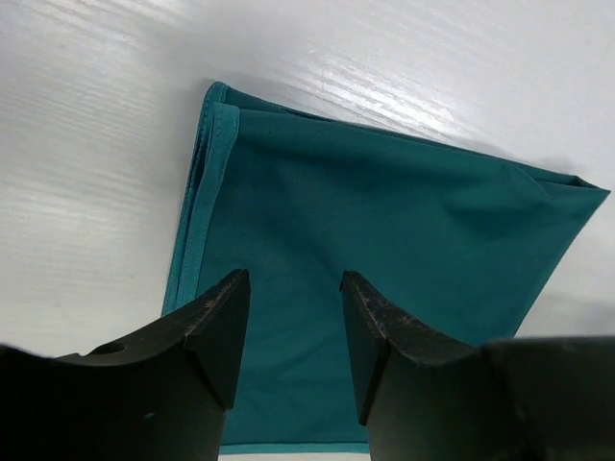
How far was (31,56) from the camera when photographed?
0.144 meters

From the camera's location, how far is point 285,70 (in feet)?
0.560

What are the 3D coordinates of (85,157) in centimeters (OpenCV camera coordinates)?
(-9.9, -3.5, 16.4)

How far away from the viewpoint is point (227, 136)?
16.3cm

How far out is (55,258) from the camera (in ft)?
0.584

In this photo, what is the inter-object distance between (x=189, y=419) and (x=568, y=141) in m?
0.258

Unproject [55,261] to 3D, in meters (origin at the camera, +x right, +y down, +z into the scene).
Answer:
(-0.122, 0.012, 0.179)

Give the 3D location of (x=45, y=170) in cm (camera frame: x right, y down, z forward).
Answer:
(-11.5, -2.8, 16.2)

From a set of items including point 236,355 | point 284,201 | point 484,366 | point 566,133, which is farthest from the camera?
point 566,133

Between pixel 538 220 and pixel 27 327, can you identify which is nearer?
pixel 27 327

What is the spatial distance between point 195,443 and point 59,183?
13.7 centimetres

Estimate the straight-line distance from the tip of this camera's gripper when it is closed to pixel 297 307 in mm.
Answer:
83

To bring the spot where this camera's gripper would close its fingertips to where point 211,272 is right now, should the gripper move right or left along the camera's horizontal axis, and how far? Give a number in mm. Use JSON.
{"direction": "left", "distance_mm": 47}

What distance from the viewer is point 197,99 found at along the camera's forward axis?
0.166 m

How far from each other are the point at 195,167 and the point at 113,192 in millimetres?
40

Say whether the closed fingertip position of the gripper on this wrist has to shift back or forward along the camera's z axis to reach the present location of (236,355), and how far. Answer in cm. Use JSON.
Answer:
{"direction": "back", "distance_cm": 2.0}

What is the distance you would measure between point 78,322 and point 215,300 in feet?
0.426

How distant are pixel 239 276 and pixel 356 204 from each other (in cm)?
9.3

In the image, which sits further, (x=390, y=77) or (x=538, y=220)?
(x=538, y=220)

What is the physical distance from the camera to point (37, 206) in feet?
0.547

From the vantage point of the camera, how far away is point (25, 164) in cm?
15.9

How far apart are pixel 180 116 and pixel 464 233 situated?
0.177 meters

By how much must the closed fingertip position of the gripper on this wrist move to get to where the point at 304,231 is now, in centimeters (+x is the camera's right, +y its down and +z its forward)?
(0.2, -1.8, 5.8)

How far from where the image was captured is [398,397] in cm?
6.5

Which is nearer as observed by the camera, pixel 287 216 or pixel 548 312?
pixel 287 216

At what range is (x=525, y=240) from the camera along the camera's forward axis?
24.4 centimetres

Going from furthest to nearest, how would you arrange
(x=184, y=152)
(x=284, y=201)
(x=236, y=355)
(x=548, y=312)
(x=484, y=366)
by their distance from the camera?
(x=548, y=312)
(x=284, y=201)
(x=184, y=152)
(x=236, y=355)
(x=484, y=366)
